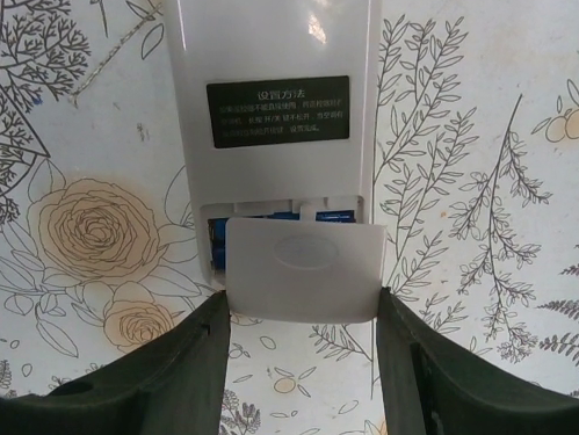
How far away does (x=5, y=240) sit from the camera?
0.151 m

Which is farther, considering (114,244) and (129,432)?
(114,244)

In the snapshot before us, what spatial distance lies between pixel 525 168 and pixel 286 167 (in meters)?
0.087

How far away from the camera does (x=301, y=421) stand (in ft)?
0.667

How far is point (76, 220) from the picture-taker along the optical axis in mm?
150

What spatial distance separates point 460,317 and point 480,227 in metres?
0.042

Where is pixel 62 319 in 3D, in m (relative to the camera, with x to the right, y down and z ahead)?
(-0.083, 0.037, 0.167)

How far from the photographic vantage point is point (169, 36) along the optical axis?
0.371 ft

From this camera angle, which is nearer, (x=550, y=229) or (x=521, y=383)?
(x=521, y=383)

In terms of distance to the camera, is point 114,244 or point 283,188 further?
point 114,244

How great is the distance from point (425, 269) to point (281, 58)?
0.098 metres

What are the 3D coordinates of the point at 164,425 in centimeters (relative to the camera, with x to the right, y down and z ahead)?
(-2.1, 3.4, 7.4)

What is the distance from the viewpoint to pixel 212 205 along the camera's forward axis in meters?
0.136

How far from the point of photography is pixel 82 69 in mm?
130

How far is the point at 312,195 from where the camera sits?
0.133 m

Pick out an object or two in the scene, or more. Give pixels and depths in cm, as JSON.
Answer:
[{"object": "slim white plastic remote control", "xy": [274, 52], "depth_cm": 11.5}]

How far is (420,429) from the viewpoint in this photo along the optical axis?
0.082 meters

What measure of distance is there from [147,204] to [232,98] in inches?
2.01
